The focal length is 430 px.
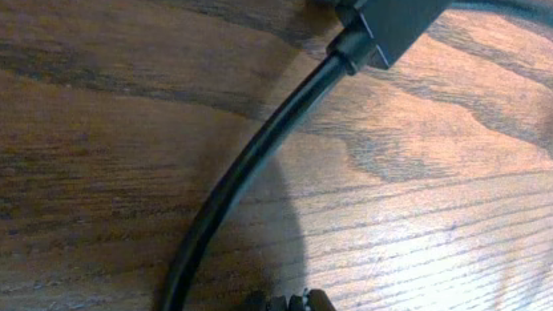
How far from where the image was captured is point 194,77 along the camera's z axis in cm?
7.3

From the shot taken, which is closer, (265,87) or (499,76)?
(265,87)

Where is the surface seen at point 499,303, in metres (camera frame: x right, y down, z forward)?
(0.086, 0.057, 0.163)

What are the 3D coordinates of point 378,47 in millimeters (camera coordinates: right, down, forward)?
(19, -20, 81)

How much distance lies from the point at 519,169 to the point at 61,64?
0.448 feet

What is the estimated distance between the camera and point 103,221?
0.238 feet

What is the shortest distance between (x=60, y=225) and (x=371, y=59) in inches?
2.48

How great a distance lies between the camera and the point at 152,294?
82mm

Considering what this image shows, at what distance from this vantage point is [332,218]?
0.101 metres

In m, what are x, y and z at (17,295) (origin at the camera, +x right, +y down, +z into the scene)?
(-0.041, 0.022, 0.069)

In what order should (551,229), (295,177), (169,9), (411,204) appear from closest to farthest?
(169,9) → (295,177) → (411,204) → (551,229)

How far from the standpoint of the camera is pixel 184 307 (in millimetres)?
87

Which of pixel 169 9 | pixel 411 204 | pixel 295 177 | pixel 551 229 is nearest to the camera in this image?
pixel 169 9

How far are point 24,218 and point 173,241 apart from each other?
0.025m

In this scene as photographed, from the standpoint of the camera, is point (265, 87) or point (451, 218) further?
point (451, 218)

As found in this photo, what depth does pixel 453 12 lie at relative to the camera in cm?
10.1

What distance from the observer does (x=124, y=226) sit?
75mm

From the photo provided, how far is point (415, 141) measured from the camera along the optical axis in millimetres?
108

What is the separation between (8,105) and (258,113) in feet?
0.132

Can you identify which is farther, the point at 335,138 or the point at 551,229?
the point at 551,229

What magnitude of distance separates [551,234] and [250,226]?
14.1 centimetres

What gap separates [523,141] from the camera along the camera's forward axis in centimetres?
13.6

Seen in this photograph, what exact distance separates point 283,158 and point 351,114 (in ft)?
0.061
